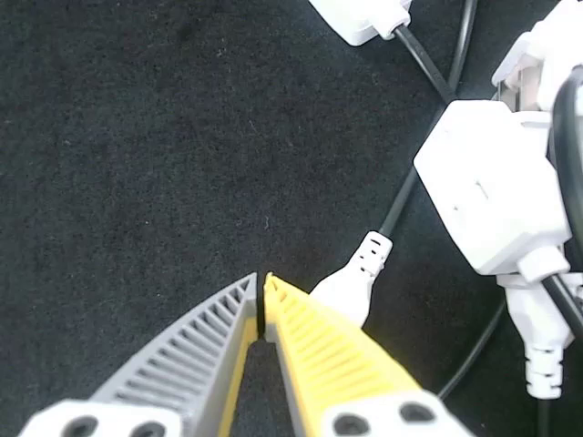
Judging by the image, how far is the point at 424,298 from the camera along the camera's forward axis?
142 mm

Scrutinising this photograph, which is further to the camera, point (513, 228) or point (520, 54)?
point (520, 54)

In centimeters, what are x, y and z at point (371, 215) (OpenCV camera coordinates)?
(3.2, 0.1, 14.9)

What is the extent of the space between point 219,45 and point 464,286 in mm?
132

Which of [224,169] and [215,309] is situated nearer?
[215,309]

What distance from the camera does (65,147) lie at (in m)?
0.167

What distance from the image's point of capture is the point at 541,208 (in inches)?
4.05

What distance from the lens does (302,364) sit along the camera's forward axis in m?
0.092

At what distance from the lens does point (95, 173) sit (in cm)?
16.4

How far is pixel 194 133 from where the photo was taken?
163 millimetres

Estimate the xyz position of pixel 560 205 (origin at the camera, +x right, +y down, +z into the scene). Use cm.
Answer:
(6.9, -0.2, 10.3)

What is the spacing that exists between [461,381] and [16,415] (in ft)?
0.504

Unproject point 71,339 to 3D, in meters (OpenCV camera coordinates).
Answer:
(-0.076, 0.045, 0.151)

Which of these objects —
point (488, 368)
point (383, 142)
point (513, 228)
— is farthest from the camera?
point (383, 142)

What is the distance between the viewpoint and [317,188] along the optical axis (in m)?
0.154

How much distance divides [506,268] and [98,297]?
13.5 cm

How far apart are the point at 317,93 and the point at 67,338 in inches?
5.13

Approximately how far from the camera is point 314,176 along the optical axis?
15.5 centimetres

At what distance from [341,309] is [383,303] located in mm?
19

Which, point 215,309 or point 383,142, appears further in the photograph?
point 383,142

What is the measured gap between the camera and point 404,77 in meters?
0.160

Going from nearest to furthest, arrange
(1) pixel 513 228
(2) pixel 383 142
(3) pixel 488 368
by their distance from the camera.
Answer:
(1) pixel 513 228, (3) pixel 488 368, (2) pixel 383 142
